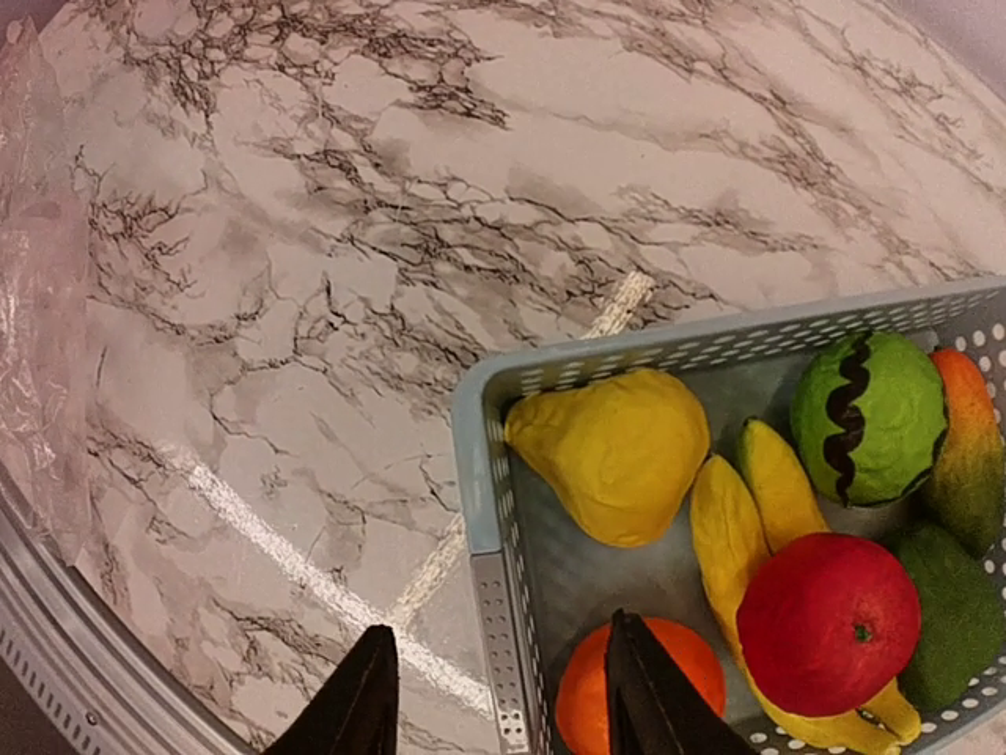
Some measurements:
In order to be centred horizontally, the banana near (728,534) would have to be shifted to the left.
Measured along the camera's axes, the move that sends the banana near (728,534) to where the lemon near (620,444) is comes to 58 millimeters left, 45 millimeters up and 25 millimeters back.
